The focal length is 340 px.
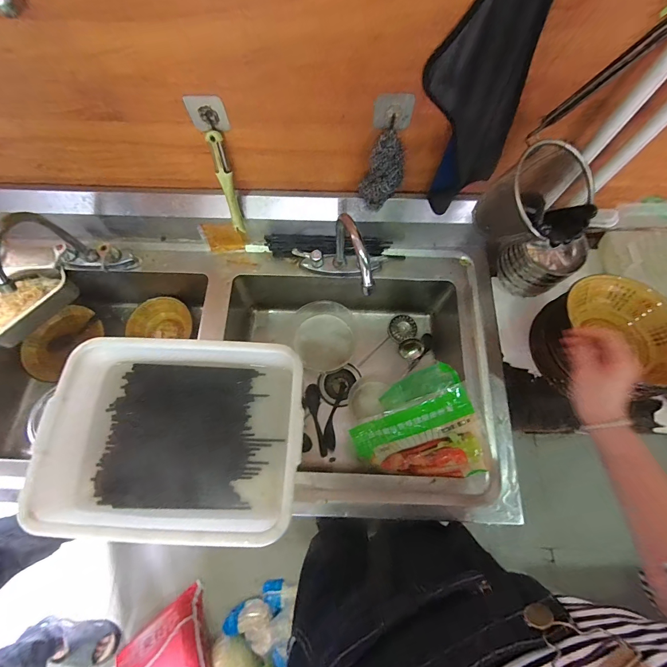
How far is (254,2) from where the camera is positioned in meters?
0.40

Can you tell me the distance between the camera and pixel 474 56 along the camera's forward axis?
1.367 ft

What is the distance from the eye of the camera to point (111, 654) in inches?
41.65

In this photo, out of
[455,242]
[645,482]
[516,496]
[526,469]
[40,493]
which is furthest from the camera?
[526,469]

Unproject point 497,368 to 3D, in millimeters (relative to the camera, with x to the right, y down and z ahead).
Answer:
(323, 70, 662)

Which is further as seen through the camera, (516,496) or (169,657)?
(169,657)

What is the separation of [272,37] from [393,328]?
2.054ft

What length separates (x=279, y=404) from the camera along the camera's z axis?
2.076 feet

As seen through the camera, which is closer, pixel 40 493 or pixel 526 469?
pixel 40 493

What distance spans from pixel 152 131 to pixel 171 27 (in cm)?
17.0

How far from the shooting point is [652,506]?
367 millimetres

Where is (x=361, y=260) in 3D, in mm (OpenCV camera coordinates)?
(43, -113, 517)

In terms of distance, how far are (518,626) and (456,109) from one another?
1.888ft

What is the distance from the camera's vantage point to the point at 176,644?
964 mm

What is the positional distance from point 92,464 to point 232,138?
607 mm

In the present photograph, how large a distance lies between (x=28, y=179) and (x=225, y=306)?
0.43m

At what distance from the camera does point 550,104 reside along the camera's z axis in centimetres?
47.0

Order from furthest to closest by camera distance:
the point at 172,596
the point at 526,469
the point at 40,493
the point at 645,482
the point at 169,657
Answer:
the point at 526,469 → the point at 172,596 → the point at 169,657 → the point at 40,493 → the point at 645,482

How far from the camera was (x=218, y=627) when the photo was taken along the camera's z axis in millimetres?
1115

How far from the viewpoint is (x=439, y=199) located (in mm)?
641

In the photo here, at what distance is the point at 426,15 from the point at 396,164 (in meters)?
0.19

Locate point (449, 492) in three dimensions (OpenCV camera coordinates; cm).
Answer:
(20.6, 28.3, 59.6)
